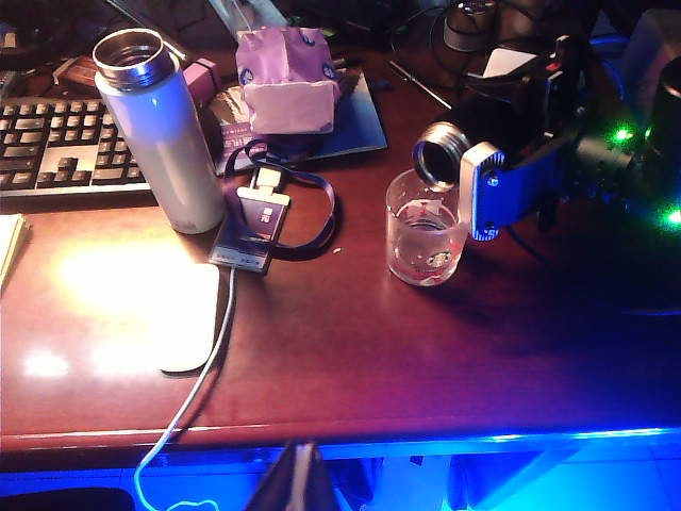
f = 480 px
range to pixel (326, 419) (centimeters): 40.7
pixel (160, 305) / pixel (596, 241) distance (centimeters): 44.4
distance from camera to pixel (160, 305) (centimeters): 46.7
